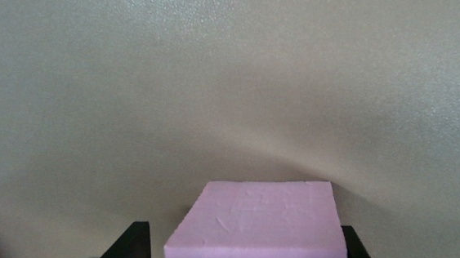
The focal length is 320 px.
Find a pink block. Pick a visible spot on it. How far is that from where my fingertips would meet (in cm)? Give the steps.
Where the fingertips would meet: at (243, 240), depth ≈ 16.4 cm
Pink block: at (257, 247), depth ≈ 10.5 cm
Ahead = object depth - fingertip depth = 10.5 - 16.4 = -5.9 cm
Right of the fingertips ≈ 0.9 cm
Down from the fingertips ≈ -2.0 cm
Straight-line distance = √(ahead² + right² + down²) = √((-5.9)² + 0.9² + (-2.0)²) = 6.3 cm
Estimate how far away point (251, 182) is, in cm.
16.4
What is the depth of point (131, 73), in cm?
16.0
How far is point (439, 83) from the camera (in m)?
0.15
